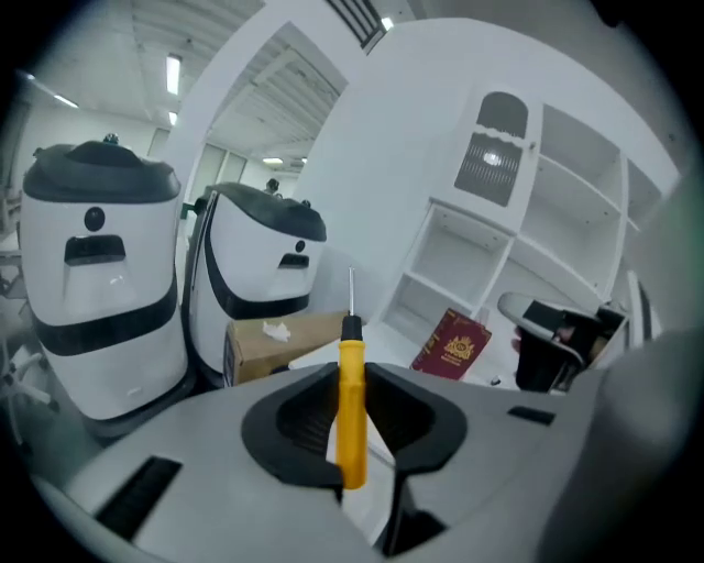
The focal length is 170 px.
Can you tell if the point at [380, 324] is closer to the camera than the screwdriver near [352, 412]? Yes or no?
no
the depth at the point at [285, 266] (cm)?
about 67.6 cm
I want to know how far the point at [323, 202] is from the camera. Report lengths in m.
about 1.119 m
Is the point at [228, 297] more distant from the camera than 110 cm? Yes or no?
no
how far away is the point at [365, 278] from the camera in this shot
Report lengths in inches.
about 36.7 in
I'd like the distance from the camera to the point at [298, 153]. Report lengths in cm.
about 336.9 cm
